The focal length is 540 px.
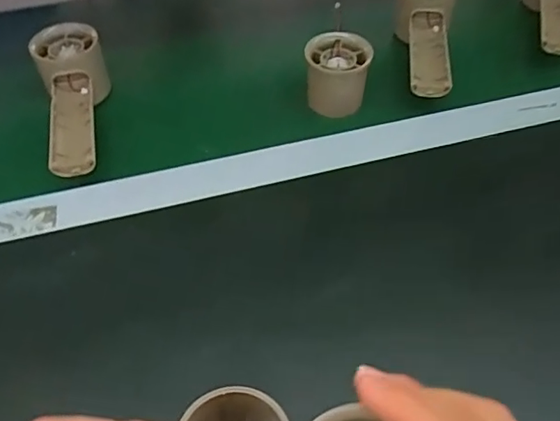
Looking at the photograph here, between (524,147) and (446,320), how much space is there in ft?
0.512

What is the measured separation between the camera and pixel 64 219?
40.8 centimetres

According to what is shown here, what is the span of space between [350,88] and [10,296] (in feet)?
1.009

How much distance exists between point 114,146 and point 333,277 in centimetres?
23.2

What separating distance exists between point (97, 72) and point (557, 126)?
1.315ft

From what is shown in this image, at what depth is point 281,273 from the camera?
433 millimetres

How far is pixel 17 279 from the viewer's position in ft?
1.219

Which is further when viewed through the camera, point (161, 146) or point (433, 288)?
point (161, 146)

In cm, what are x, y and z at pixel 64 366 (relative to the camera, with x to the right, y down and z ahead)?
(-14.5, 10.5, 36.5)

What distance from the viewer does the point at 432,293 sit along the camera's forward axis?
0.427 m

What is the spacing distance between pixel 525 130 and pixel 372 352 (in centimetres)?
22.3

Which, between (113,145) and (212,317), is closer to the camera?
(212,317)

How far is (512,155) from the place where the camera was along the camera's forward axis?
0.443 meters

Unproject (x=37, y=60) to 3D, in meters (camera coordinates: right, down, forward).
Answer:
(-0.209, -0.130, 0.469)

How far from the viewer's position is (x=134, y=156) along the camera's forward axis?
18.75 inches

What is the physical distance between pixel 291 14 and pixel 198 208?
63.3cm

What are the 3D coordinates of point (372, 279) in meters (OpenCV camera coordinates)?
(0.075, 0.055, 0.438)

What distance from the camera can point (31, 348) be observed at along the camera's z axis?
361 mm

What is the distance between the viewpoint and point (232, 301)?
420 mm

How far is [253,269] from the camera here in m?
0.428
